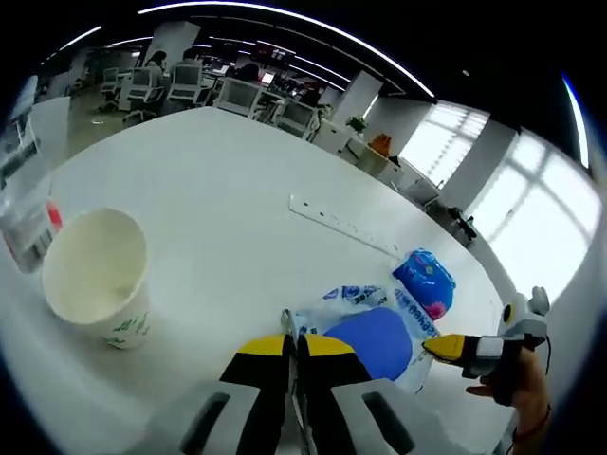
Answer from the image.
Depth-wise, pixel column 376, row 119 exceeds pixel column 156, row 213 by one hundred eighty-seven inches.
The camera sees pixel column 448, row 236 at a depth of thirty-one inches.
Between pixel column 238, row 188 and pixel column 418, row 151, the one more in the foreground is pixel column 238, row 188.
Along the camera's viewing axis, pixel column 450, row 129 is one hundred four inches out.
